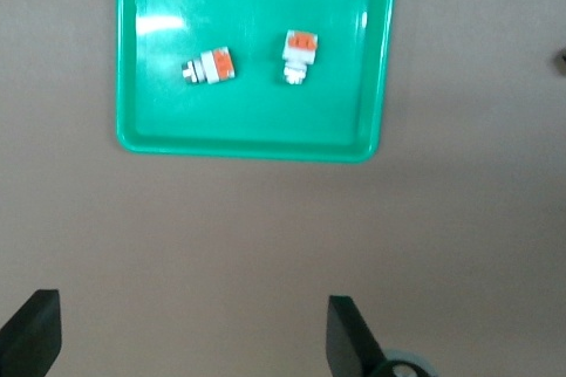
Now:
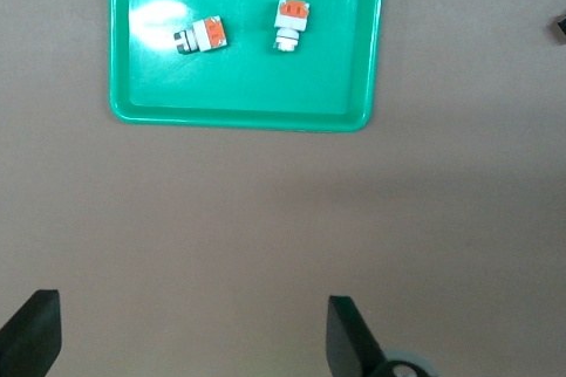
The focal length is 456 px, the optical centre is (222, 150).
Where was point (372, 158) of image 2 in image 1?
[377, 188]
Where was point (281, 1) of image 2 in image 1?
[290, 34]
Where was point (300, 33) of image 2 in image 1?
[308, 66]
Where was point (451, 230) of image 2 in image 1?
[454, 257]
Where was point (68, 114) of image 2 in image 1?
[74, 142]
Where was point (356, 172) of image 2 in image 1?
[362, 201]
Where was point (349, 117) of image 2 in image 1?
[356, 148]
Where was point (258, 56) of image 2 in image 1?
[265, 87]
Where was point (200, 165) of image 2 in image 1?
[207, 194]
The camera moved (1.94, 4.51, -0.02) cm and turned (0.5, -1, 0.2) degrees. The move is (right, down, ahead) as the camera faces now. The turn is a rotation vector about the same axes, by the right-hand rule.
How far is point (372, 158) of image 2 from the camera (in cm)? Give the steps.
Match in image 1: (377, 188)
Lens distortion: small
With the camera's turn undone = (377, 188) rotated by (-0.5, 1, -0.2) degrees = (386, 192)
Disparity in y = 192 - 158 = 34 px
Pixels from centre = 192 - 150 = 42 px
Depth = (focal length * move down - pixels from centre * move ahead) / disparity = (456 * 4.51 - 42 * (-0.02)) / 34 = (2056.56 - (-0.84)) / 34 = 2057.4 / 34 = 60.5 cm
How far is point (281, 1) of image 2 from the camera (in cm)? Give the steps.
Match in image 1: (290, 34)
Lens distortion: small
With the camera's turn undone = (290, 34) rotated by (-0.5, 1, -0.2) degrees = (298, 38)
Disparity in y = 38 - 1 = 37 px
Pixels from centre = 38 - 150 = -112 px
Depth = (focal length * move down - pixels from centre * move ahead) / disparity = (456 * 4.51 - (-112) * (-0.02)) / 37 = (2056.56 - 2.24) / 37 = 2054.32 / 37 = 55.5 cm
